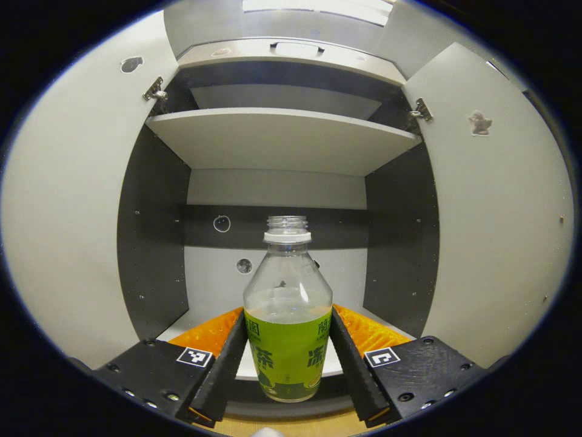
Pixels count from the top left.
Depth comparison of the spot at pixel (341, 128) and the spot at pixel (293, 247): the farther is the spot at pixel (341, 128).
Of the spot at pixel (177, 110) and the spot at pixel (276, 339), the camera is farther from the spot at pixel (177, 110).
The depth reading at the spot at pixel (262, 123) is 10.8 inches.
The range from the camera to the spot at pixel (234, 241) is 17.2 inches.
